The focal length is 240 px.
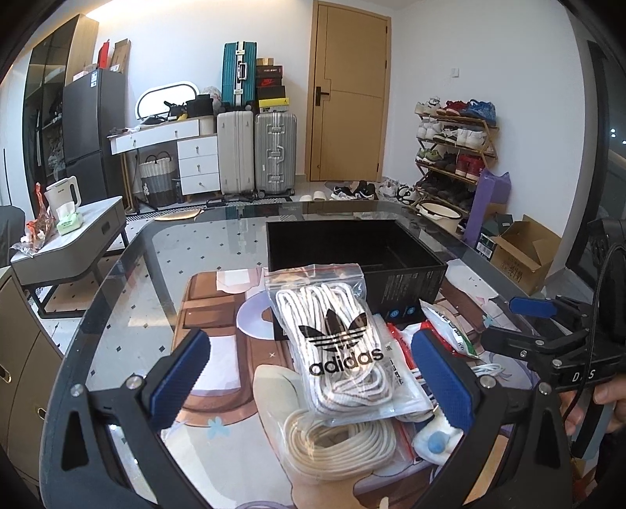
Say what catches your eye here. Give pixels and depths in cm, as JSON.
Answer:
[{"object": "open black box", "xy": [352, 251], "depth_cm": 32.1}]

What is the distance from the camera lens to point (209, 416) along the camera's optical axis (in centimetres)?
14.8

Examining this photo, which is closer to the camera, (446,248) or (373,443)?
(373,443)

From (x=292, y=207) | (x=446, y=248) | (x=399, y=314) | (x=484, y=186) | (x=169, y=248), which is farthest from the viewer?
(x=484, y=186)

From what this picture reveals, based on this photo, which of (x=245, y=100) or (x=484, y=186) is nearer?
(x=484, y=186)

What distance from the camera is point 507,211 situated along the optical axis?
3.959 feet

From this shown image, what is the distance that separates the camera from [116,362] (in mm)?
174

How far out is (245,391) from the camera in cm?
17.3

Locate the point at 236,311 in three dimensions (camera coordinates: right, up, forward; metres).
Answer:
(-0.083, -0.057, 0.255)

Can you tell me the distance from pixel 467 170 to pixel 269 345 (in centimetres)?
167.5

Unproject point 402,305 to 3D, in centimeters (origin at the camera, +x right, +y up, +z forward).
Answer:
(9.4, -4.7, 23.3)

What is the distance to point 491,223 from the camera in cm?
114.5

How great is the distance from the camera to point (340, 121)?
2243mm

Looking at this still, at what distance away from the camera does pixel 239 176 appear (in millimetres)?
1863

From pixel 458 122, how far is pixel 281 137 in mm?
1386

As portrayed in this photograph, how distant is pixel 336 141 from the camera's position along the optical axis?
2.362 meters

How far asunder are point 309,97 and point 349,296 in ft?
8.196

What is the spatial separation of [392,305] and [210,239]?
334mm
